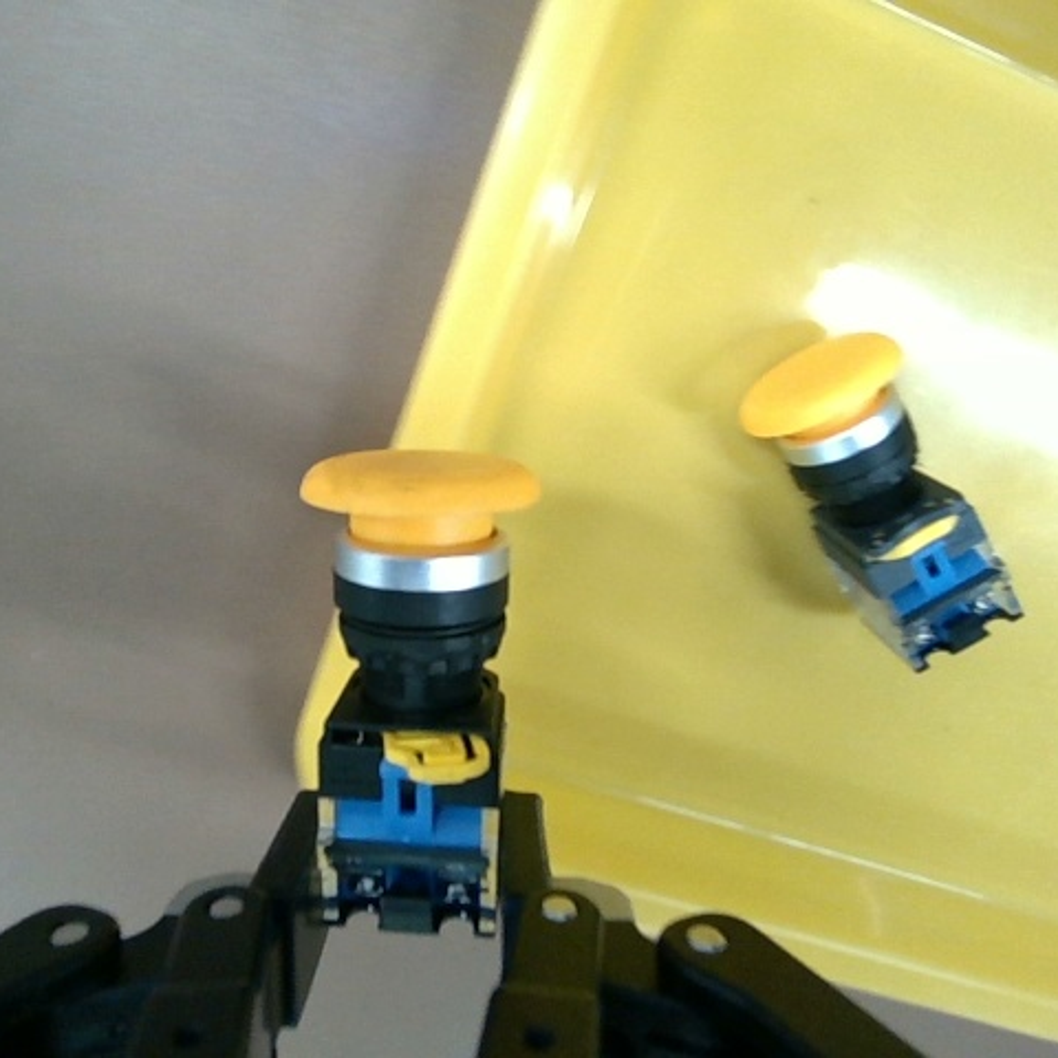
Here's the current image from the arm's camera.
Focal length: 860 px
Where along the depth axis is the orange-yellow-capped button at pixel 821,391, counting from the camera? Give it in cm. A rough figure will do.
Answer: 19
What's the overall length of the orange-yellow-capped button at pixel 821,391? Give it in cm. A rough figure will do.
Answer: 4
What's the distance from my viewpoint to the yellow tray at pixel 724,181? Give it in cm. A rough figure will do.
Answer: 20
